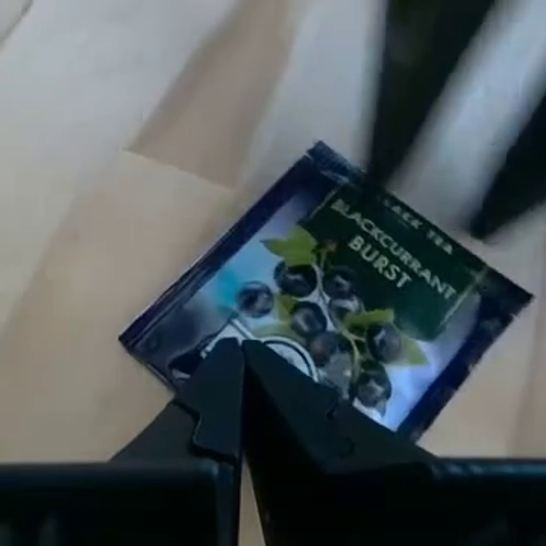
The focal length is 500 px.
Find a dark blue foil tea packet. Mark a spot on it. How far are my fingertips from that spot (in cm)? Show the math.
Where the fingertips would meet: at (249, 358), depth ≈ 10.9 cm
Dark blue foil tea packet: at (334, 278), depth ≈ 11.3 cm
Ahead = object depth - fingertip depth = 11.3 - 10.9 = 0.4 cm
Right of the fingertips ≈ 2.0 cm
Down from the fingertips ≈ -1.8 cm
Total distance = √(ahead² + right² + down²) = √(0.4² + 2.0² + (-1.8)²) = 2.7 cm
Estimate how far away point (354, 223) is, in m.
0.118
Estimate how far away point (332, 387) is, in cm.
10.6
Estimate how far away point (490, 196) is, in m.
0.122
